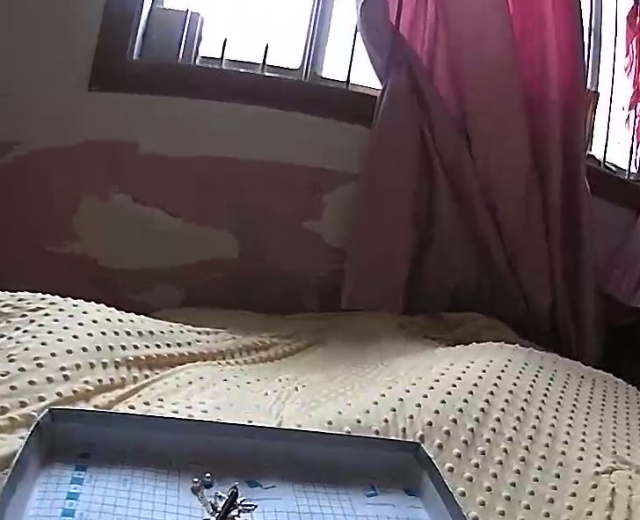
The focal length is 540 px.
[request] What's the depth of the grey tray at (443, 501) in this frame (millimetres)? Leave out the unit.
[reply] 422
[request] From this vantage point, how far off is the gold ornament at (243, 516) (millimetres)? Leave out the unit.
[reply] 378
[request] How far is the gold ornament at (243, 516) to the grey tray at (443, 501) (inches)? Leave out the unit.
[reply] 6.8
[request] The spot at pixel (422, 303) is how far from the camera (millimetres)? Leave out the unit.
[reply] 1214
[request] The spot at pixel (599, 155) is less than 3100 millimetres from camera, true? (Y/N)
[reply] Y.
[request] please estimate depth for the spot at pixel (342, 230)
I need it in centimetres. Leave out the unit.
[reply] 122.6
